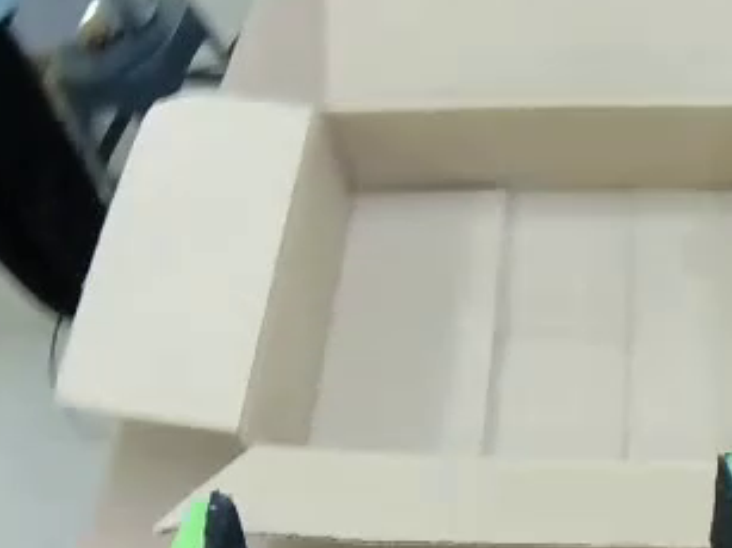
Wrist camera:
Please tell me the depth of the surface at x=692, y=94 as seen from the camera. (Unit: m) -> 0.550 metres.
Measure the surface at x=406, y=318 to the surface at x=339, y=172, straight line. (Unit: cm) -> 12.3 centimetres.
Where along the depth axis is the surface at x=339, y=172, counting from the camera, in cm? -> 65.4 centimetres.
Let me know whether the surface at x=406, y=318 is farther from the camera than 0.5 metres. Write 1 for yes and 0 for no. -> 1
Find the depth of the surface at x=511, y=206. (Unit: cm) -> 65.7 centimetres.
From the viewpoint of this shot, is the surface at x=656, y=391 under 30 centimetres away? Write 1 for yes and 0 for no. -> 0
